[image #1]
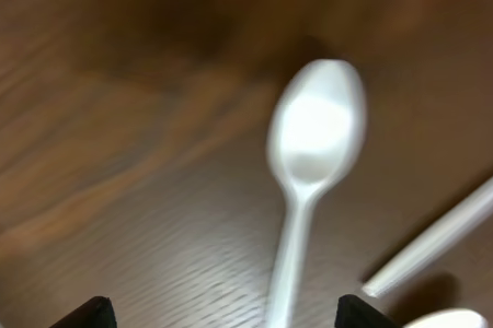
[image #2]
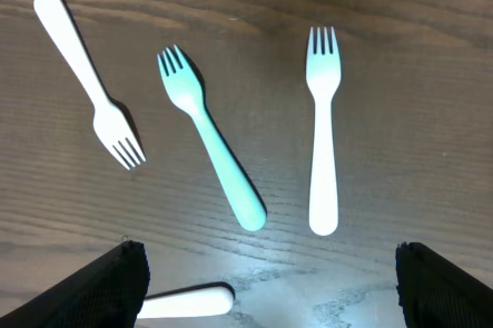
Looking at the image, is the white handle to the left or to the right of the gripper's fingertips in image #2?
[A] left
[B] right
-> [A] left
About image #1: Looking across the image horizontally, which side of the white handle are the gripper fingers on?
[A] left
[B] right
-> [A] left
